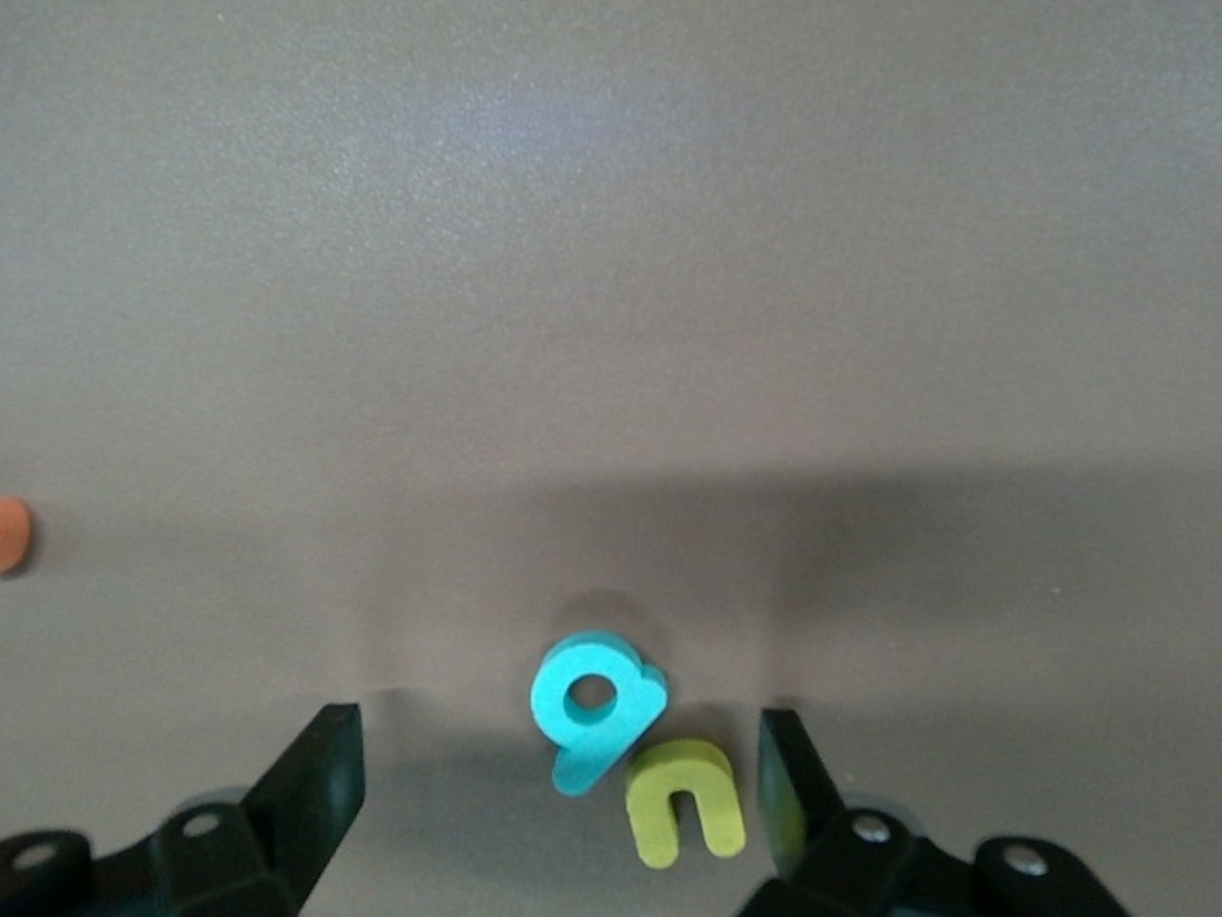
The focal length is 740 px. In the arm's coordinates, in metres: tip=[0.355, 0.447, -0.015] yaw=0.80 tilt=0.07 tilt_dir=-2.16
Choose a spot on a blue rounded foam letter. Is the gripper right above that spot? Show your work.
Blue rounded foam letter: at (596, 736)
Where the gripper would land: (567, 730)
Offset right in the picture ≈ 0.007 m
Offset up in the picture ≈ 0.004 m
Picture right, in the arm's axes = (cos(yaw), sin(yaw)) = (cos(0.80), sin(0.80)) = (0.697, 0.717)
Picture up, in the arm's axes = (-sin(yaw), cos(yaw)) = (-0.717, 0.697)
Move = offset right × picture right + offset up × picture up = 0.007 × (0.697, 0.717) + 0.004 × (-0.717, 0.697) = (0.002, 0.008) m
New position = tip + move = (0.355, 0.447) + (0.002, 0.008) = (0.357, 0.455) m
Length of the move = √(0.002² + 0.008²) = 0.008 m
Lined up (within 0.02 m)? 0.008 < 0.02, so yes
